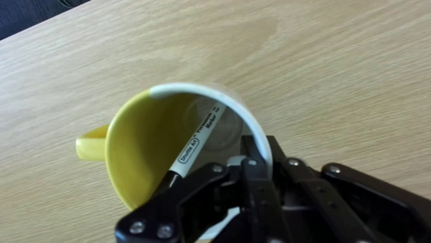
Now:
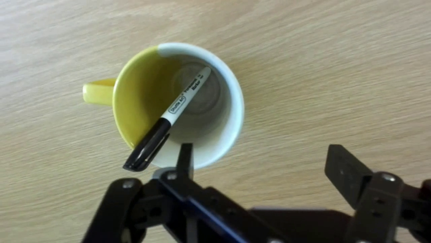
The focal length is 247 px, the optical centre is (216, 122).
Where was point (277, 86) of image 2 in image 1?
[293, 121]
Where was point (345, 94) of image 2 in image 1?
[366, 126]
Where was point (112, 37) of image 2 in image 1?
[125, 81]
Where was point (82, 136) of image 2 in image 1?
[96, 178]
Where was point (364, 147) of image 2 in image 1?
[393, 181]
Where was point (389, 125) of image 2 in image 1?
[418, 157]
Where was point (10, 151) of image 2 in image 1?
[27, 195]
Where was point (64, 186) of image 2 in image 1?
[78, 230]
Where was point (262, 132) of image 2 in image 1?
hidden
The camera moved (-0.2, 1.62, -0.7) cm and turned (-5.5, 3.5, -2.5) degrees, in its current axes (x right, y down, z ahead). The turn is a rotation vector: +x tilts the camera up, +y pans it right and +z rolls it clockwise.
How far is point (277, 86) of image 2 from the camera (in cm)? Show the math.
Match in image 1: (293, 121)
Lens distortion: small
With the camera's turn undone = (293, 121) rotated by (5.5, -3.5, 2.5) degrees = (278, 100)
Disparity in y = 100 - 86 = 14 px
Pixels from centre = 100 - 122 = -22 px
Depth = (focal length * move down - pixels from centre * move ahead) / disparity = (247 * 1.62 - (-22) * (-0.7)) / 14 = (400.14 - 15.4) / 14 = 384.74 / 14 = 27.5 cm
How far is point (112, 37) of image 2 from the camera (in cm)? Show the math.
Match in image 1: (125, 81)
Lens distortion: small
With the camera's turn undone = (125, 81) rotated by (5.5, -3.5, 2.5) degrees = (108, 50)
Disparity in y = 50 - 37 = 13 px
Pixels from centre = 50 - 122 = -72 px
Depth = (focal length * move down - pixels from centre * move ahead) / disparity = (247 * 1.62 - (-72) * (-0.7)) / 13 = (400.14 - 50.4) / 13 = 349.74 / 13 = 26.9 cm
